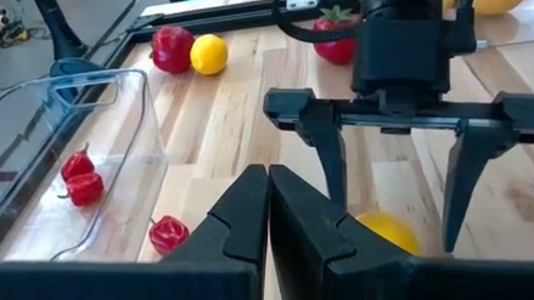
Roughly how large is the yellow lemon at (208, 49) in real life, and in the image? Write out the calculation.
True span ~ 5.7 cm
Edge pixels: (208, 34), (208, 74)
Span in the image = 74 - 34 = 40 px
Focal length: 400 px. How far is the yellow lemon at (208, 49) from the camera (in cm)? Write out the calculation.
Depth = focal length * true span / span in the image = 400 * 5.7 / 40 = 57.0 cm
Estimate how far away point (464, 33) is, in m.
0.228
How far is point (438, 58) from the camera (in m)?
0.230
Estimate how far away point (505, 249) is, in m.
0.277
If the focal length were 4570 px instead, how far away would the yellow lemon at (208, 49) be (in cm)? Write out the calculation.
Depth = focal length * true span / span in the image = 4570 * 5.7 / 40 = 651.2 cm
